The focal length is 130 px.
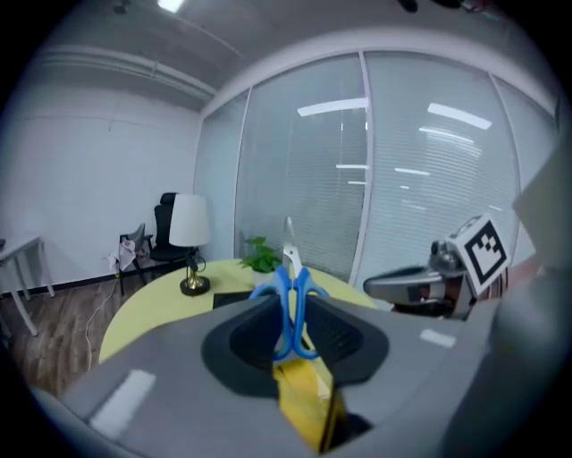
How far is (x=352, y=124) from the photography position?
650mm

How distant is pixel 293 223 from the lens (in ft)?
3.032

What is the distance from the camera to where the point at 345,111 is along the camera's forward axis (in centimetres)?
65.5

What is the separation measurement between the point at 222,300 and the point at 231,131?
1.584 meters

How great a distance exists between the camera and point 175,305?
357 millimetres

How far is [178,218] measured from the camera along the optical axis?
1.265ft

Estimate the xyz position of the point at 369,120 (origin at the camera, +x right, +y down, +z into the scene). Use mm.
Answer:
(474, -630, 586)

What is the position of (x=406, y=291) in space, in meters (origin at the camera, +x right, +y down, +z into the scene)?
(0.143, 0.076, 0.123)

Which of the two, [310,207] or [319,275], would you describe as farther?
[310,207]

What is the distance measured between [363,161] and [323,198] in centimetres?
31.4

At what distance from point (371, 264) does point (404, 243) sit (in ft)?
0.705

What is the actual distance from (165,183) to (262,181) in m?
1.682

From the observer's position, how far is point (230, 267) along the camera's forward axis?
723mm

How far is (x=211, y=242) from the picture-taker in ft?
4.999

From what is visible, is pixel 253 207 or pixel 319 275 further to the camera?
pixel 253 207

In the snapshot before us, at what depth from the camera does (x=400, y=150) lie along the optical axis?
0.543m

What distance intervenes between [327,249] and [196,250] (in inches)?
27.49

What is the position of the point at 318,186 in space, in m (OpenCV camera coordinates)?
(0.192, -0.264, 0.810)

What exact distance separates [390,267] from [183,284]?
101.5cm

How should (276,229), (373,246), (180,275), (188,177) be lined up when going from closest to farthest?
1. (180,275)
2. (373,246)
3. (276,229)
4. (188,177)

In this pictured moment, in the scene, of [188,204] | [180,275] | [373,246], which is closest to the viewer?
[188,204]

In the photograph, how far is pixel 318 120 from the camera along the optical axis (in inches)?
29.66

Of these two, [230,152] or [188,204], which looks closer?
[188,204]
